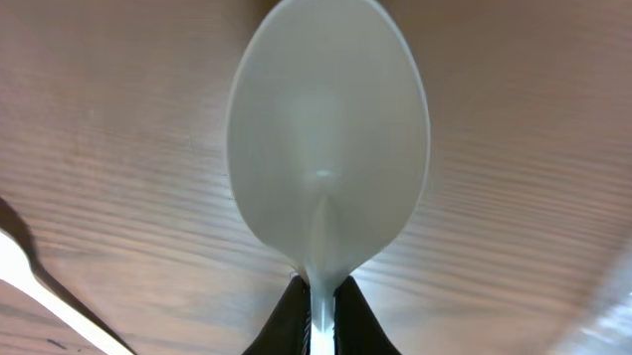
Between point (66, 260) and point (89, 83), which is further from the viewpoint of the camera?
point (66, 260)

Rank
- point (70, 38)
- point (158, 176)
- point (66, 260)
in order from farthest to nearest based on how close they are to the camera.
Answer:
point (66, 260) → point (158, 176) → point (70, 38)

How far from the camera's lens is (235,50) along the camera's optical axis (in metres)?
0.134

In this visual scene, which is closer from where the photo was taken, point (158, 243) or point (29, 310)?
point (158, 243)

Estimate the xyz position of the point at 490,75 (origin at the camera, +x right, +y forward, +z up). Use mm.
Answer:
(75, 138, 44)

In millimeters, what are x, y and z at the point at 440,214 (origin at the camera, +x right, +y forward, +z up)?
(66, 169, -19)

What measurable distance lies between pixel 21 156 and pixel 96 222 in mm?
45

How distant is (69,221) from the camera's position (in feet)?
0.562

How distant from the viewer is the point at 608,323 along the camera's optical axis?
20.4 cm

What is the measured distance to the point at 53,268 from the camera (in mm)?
186

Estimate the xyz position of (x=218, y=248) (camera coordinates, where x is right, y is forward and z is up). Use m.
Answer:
(-0.054, 0.179, -0.039)

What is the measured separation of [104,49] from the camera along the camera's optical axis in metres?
0.134

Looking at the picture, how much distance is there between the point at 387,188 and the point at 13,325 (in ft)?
0.819

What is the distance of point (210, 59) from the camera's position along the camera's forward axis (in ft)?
0.444

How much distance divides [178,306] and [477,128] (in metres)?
0.197

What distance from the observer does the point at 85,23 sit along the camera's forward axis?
12.9 cm

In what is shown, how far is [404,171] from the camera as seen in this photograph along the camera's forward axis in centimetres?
15.5

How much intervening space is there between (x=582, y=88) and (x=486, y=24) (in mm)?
55

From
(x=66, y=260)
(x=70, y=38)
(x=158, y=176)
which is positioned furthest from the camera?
(x=66, y=260)

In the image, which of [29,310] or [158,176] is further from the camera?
[29,310]

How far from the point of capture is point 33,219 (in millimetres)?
171

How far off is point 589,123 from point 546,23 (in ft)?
0.176

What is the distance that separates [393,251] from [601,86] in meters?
0.123
